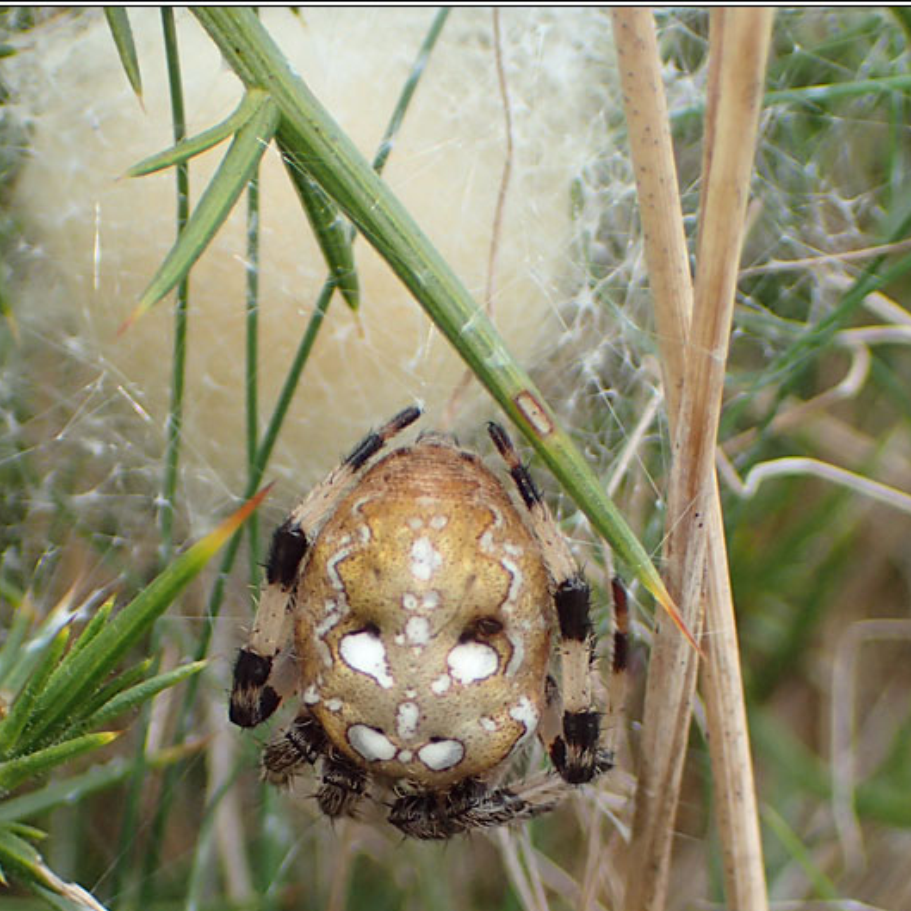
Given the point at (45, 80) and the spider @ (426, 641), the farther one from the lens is the point at (45, 80).
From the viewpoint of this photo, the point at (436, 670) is 64 millimeters away.
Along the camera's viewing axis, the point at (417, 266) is 56 millimeters out.
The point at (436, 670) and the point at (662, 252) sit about 17 millimeters from each other.
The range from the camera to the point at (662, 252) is 61 millimeters.
